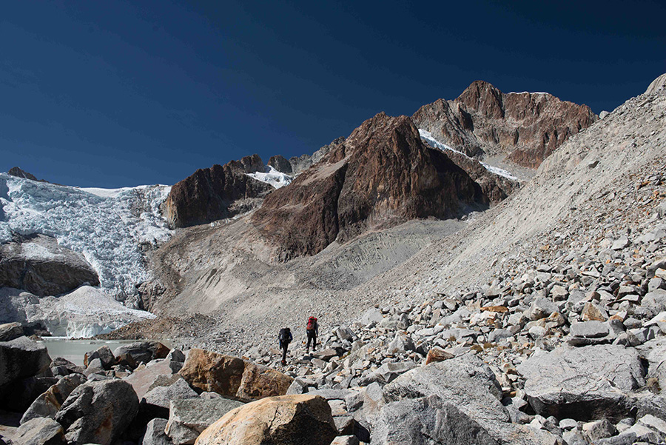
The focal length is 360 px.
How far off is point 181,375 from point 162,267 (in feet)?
191

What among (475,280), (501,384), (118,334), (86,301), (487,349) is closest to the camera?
(501,384)

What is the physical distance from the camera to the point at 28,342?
744 centimetres

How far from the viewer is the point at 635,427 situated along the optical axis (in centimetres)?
342

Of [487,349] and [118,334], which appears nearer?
[487,349]

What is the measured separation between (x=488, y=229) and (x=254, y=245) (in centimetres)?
3968

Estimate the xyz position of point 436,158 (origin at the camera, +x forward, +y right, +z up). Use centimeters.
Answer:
(6881, 1991, 1233)

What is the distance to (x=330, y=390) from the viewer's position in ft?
19.0

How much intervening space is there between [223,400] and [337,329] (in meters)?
7.43

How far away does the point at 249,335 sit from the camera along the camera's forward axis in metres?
23.0

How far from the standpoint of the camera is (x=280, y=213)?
2335 inches

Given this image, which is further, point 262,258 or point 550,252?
point 262,258

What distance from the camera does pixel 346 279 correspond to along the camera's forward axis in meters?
39.2

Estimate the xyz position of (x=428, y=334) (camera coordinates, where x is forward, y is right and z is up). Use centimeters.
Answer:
(885, 234, -275)

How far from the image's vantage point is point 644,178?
10.5m

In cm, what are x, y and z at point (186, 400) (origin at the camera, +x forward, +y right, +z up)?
(499, -204, -247)

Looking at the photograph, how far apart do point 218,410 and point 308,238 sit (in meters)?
48.6

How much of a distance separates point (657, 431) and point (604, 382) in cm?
82

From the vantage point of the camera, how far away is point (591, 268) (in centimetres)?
749

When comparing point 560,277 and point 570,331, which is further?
point 560,277

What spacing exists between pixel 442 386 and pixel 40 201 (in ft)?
263

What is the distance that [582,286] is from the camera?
23.6 ft

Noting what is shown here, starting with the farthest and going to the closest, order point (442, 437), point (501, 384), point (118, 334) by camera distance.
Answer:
point (118, 334) > point (501, 384) > point (442, 437)
